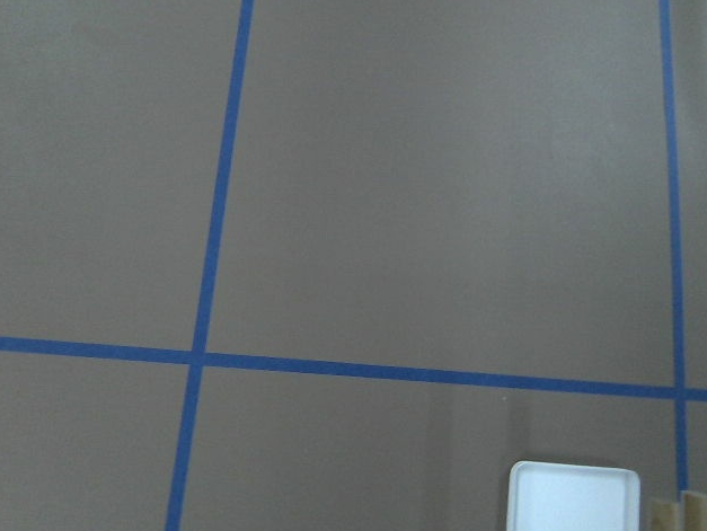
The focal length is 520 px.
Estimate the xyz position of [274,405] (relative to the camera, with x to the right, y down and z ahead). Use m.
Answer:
(-0.061, 0.108, 0.406)

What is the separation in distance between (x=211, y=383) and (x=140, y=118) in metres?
0.215

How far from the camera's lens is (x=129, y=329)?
1.279 ft

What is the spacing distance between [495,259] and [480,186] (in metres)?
0.068

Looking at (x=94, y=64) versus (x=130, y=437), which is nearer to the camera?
(x=130, y=437)

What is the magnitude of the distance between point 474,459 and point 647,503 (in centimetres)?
17.6

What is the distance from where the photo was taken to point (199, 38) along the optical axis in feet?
1.430

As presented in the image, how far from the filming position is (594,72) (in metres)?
0.527

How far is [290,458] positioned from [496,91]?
37.4cm

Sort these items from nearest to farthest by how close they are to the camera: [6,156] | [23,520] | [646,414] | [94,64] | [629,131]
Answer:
[23,520] → [6,156] → [94,64] → [646,414] → [629,131]

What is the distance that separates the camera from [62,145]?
398 mm

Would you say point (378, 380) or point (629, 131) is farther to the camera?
point (629, 131)

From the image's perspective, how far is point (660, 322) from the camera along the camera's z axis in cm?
50.1

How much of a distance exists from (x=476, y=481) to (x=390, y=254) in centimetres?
20.3

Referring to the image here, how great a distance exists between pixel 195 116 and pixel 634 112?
427mm

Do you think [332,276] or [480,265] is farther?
[480,265]

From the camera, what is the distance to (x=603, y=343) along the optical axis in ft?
1.585

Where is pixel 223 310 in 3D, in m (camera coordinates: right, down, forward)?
(-0.101, 0.035, 0.407)

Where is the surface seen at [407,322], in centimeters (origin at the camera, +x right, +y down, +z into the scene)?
(4.6, 4.8, 44.1)

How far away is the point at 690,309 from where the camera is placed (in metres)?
0.511

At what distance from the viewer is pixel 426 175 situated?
46.5 cm

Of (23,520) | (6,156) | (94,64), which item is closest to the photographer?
(23,520)

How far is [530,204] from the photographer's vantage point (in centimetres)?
48.6
